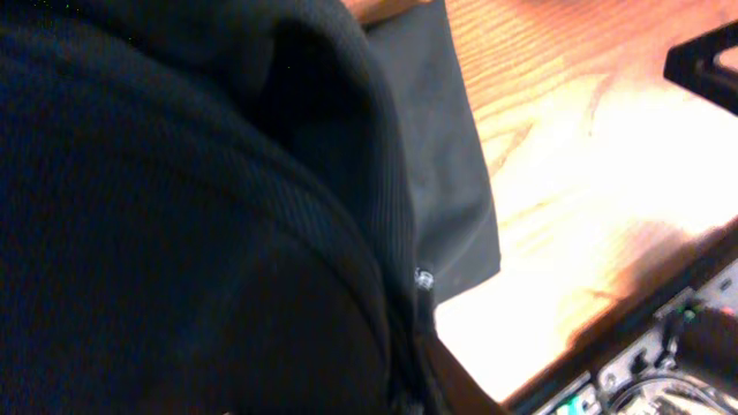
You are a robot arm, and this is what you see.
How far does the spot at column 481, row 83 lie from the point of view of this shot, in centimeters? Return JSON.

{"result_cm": 25.5}

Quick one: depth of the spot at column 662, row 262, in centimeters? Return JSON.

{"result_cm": 34.8}

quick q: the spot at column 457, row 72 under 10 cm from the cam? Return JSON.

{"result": false}

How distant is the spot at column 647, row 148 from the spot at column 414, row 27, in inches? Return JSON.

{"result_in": 9.3}

